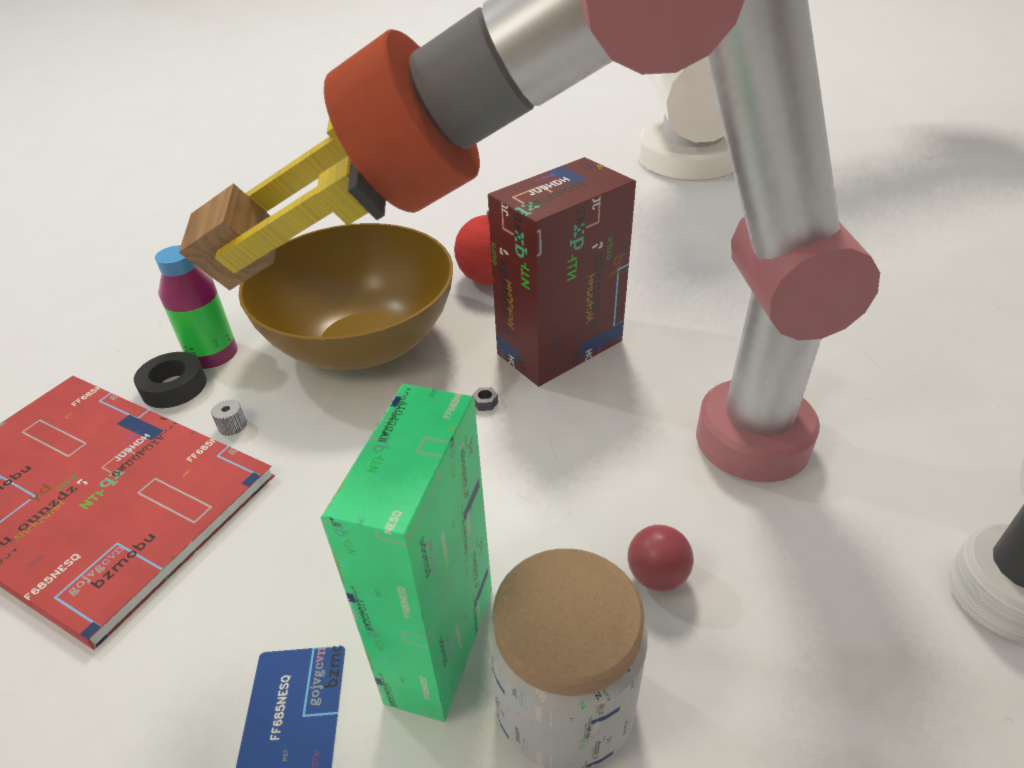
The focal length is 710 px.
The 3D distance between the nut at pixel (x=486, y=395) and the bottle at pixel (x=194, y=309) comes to 26.9 centimetres.
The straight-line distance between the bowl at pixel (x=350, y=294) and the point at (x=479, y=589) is 38.9 centimetres.
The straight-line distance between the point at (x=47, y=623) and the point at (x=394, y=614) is 28.5 centimetres.
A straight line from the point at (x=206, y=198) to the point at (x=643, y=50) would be 79.0 centimetres long.
